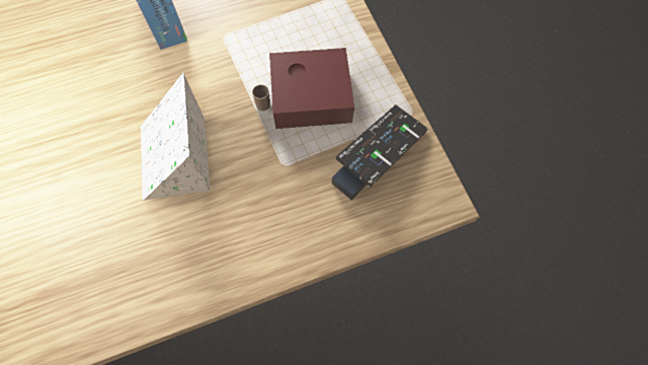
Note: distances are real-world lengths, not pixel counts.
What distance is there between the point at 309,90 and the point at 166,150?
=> 26 cm.
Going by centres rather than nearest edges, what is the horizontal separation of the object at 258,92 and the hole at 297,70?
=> 7 cm.
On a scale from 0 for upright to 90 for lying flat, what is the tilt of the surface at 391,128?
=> 77 deg.
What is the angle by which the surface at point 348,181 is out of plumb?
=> 89 deg.
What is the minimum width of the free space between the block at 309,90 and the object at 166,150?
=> 13 cm.
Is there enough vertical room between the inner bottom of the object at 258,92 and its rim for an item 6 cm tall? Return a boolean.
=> False
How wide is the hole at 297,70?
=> 3 cm.
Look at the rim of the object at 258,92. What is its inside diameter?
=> 3 cm.
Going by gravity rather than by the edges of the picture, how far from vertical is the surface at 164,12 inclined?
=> 0 deg.
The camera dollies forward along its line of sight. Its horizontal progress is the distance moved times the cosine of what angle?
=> 68 deg.
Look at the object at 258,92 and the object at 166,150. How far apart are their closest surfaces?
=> 9 cm.
